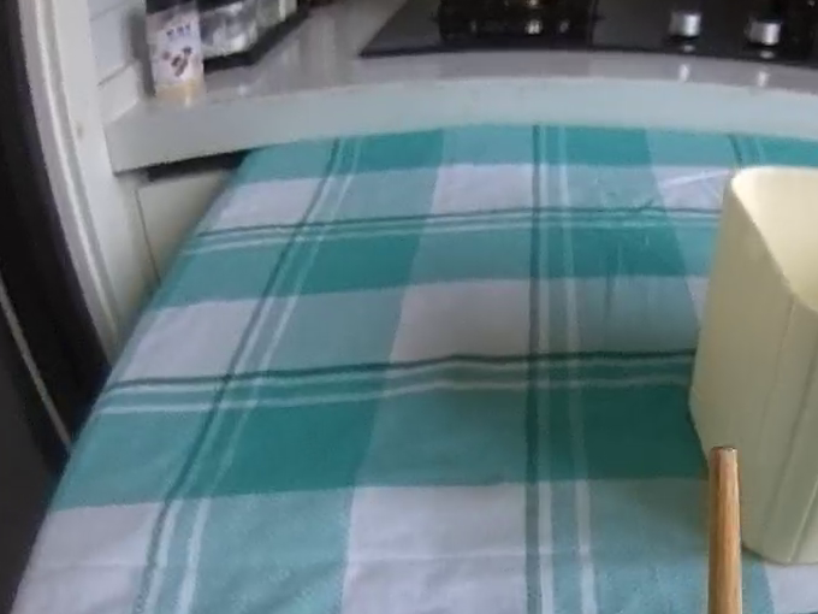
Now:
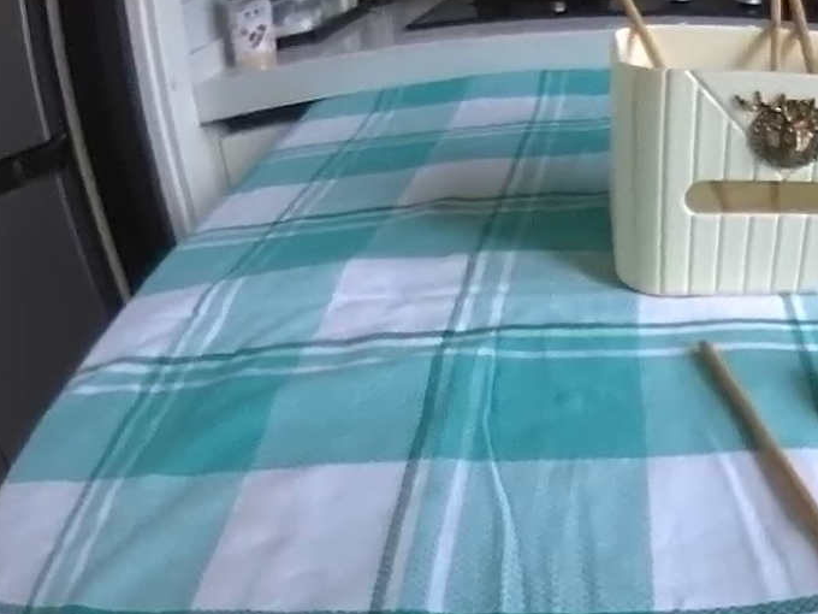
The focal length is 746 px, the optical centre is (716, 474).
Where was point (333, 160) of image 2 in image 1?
[287, 259]
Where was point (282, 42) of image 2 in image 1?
[209, 65]
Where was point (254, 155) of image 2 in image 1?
[180, 216]
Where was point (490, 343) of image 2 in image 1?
out of view
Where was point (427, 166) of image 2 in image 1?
[417, 286]
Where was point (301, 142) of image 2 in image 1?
[241, 221]
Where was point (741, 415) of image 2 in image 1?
out of view
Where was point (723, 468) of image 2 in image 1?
out of view
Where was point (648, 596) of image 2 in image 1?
out of view
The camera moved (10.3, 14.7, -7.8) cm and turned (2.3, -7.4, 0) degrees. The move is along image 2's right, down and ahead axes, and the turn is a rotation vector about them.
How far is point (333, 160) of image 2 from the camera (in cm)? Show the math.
Same point in image 1: (287, 259)
Lens distortion: too large to triangulate
Estimated depth ≈ 54.3 cm
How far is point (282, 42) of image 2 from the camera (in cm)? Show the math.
Same point in image 1: (209, 65)
Lens distortion: too large to triangulate
Estimated depth ≈ 70.6 cm
